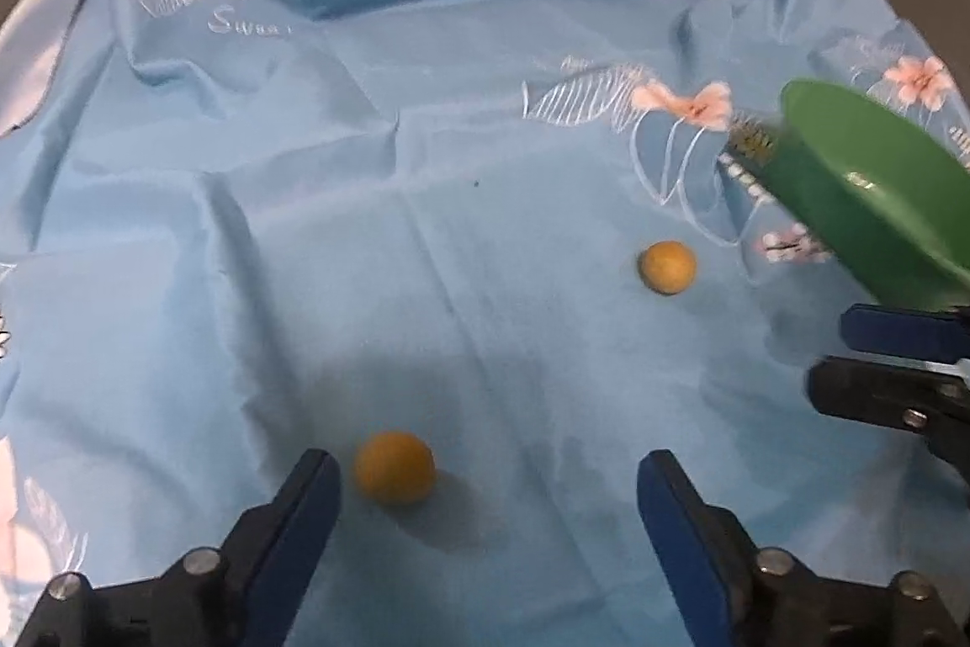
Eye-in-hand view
Determine the physical width of the small round brownish-yellow fruit at (x=394, y=464). Answer in a sentence. -> From the image, the width of the small round brownish-yellow fruit at (x=394, y=464) is estimated at 2.7 centimeters.
Tell me how far into the scene the blue flowered cloth sits, measured from the camera. Answer in a sentence. -> The distance from the camera to the blue flowered cloth is 23.7 centimeters.
distance camera the green bowl at (x=866, y=179)
Answer in a sentence. -> The green bowl at (x=866, y=179) sits 32.3 centimeters from the camera.
